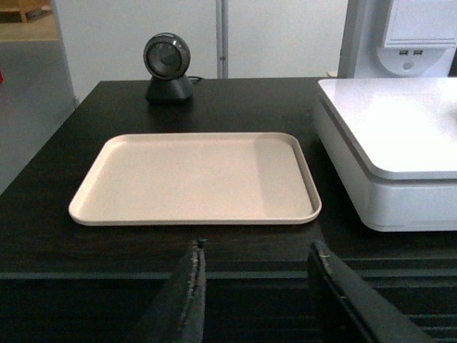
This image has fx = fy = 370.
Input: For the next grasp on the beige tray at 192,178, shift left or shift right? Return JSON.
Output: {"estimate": "left"}
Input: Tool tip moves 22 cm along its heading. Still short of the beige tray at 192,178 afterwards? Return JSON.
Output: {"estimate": true}
